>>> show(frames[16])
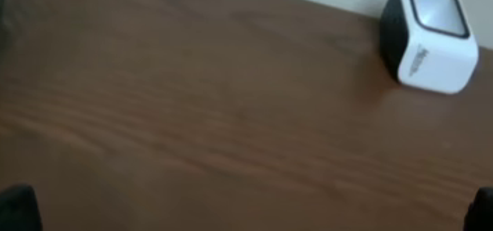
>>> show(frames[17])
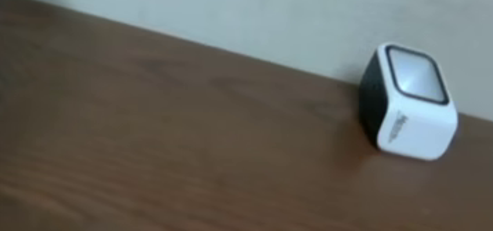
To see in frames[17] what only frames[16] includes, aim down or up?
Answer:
down
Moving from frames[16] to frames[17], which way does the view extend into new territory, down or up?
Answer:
up
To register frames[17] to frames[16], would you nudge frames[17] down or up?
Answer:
up
